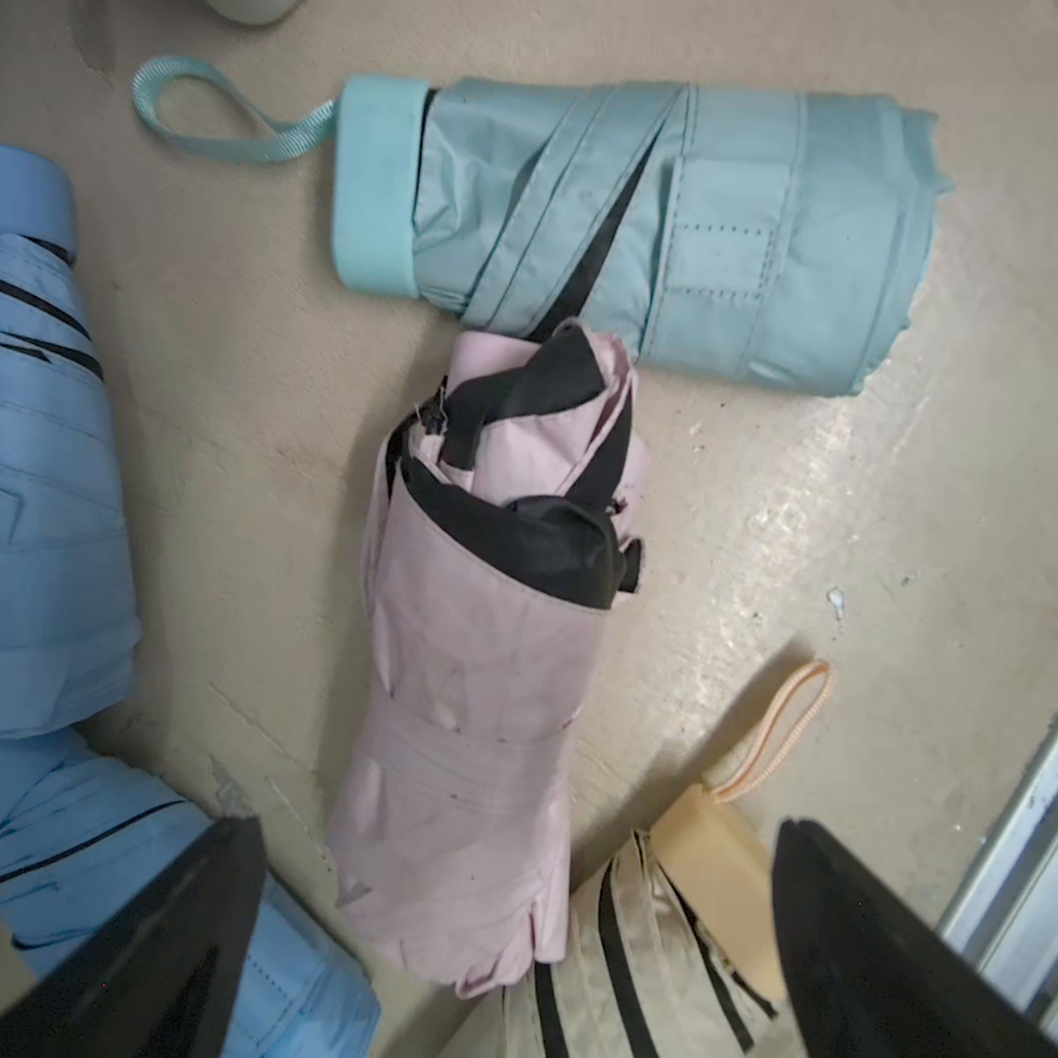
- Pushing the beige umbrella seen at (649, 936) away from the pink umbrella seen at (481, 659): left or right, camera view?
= right
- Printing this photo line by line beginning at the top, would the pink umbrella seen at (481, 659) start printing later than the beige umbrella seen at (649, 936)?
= no
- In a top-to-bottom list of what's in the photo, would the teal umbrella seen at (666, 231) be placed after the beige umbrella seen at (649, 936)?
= no
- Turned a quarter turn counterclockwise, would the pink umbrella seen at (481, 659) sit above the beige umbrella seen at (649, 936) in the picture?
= no
